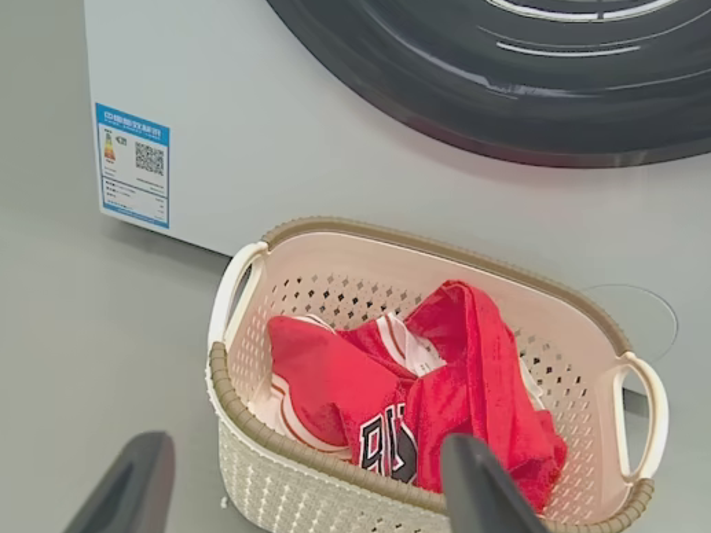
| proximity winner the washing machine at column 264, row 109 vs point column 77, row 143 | the washing machine at column 264, row 109 |
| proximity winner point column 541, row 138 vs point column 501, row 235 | point column 541, row 138 |
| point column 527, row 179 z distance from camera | 52.1 cm |
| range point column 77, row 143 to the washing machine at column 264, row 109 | 26.6 cm |
